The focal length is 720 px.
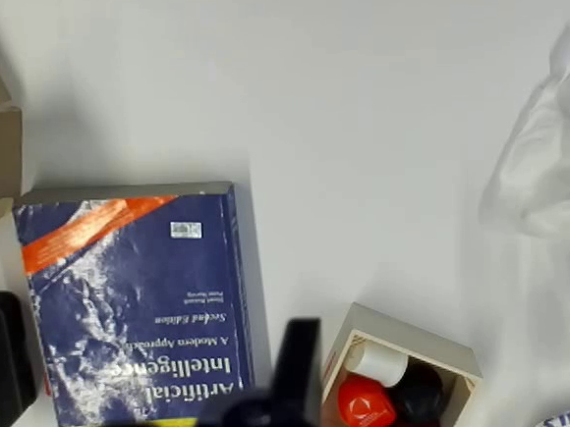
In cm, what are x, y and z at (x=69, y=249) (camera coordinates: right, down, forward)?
(-18.5, 3.3, 65.9)

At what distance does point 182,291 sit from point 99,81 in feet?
0.642

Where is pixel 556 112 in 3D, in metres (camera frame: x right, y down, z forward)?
(0.244, -0.091, 0.630)

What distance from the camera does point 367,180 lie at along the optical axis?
664mm

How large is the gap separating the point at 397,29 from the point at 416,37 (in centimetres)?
1.7

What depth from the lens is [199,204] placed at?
0.641 meters

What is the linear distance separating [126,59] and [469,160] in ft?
1.031

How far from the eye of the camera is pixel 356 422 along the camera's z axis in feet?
2.224

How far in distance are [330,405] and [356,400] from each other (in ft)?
0.122

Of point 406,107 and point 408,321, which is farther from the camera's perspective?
point 408,321

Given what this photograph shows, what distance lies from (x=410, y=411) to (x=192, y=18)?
40.8cm

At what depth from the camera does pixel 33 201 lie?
0.655 meters

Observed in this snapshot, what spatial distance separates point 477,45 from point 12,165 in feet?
1.280

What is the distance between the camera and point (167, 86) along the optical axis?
2.162 ft

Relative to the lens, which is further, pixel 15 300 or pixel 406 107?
pixel 15 300

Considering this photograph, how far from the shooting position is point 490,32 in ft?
2.036

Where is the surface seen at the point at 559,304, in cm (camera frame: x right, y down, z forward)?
(27.0, 9.0, 67.9)

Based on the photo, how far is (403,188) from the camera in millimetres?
663

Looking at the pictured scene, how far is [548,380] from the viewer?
2.299ft

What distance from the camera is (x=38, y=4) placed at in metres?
0.652
